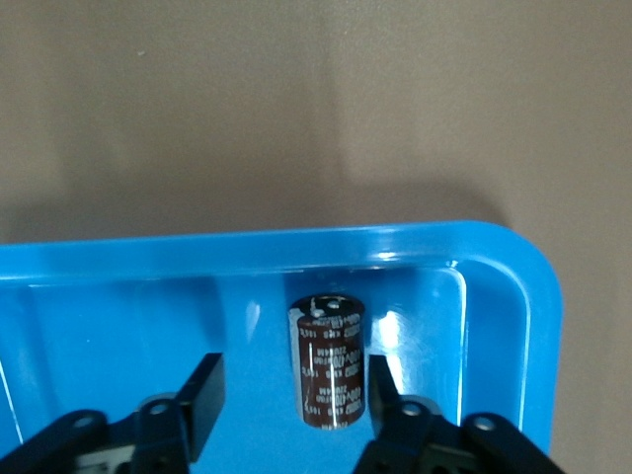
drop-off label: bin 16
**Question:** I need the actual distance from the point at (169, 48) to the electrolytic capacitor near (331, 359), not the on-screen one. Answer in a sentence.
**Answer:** Taking depth into account, the point at (169, 48) and the electrolytic capacitor near (331, 359) are 133 millimeters apart.

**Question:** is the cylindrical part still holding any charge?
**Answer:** The photo can't tell us whether it's holding charge.

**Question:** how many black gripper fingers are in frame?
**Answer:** There are two black gripper fingers in frame.

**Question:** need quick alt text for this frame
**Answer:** A robot gripper reaches toward a dark brown cylindrical component in a blue plastic tray.

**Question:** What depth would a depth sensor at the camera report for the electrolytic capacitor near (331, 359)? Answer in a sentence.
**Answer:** The z-distance from the camera to the electrolytic capacitor near (331, 359) is 141 millimeters.

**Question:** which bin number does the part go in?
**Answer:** It goes in bin 16.

